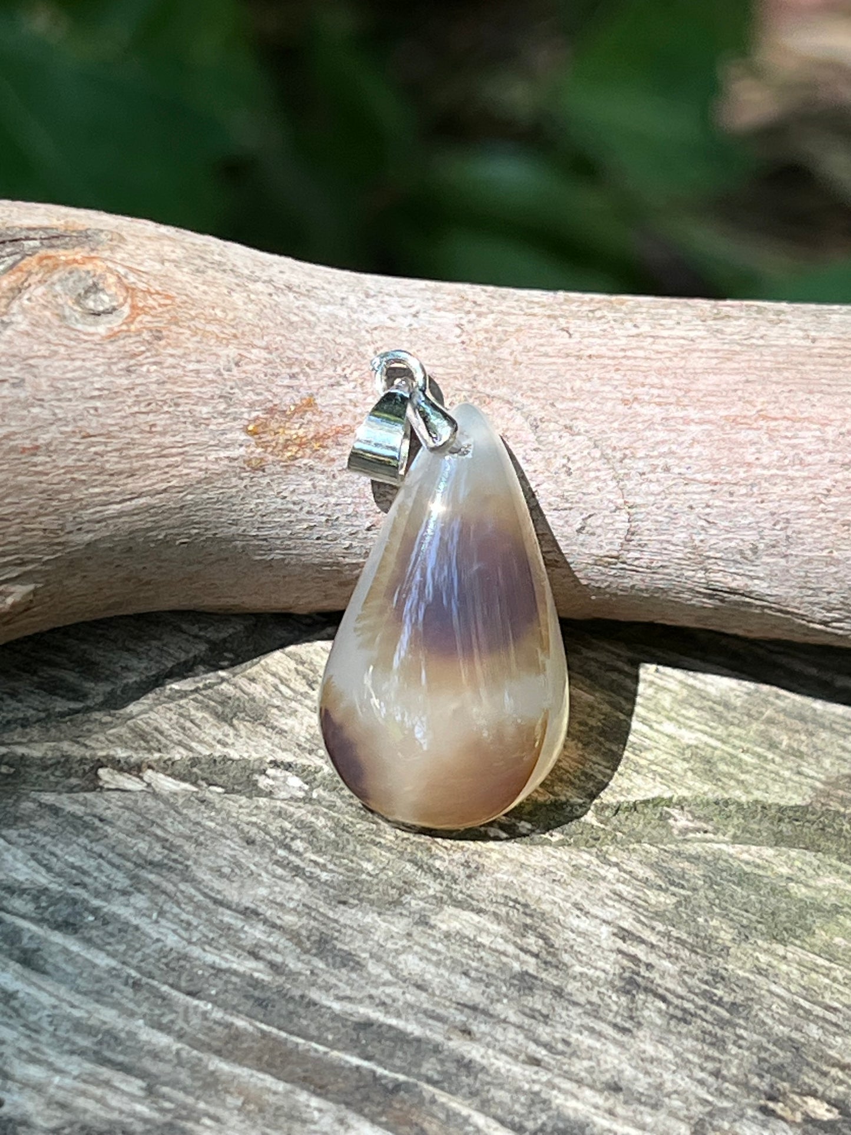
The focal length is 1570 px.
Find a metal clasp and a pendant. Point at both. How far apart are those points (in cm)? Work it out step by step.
Metal clasp: at (400, 419), depth ≈ 11.2 cm
Pendant: at (443, 624), depth ≈ 11.1 cm
Difference in the image plane ≈ 1.5 cm
Depth difference = 11.2 − 11.1 = 0.1 cm
Distance = √(difference in the image plane² + depth difference²) = √(1.5² + 0.1²) = 1.5 cm
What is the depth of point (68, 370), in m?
0.11
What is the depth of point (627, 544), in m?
0.12
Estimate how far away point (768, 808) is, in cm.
11.6
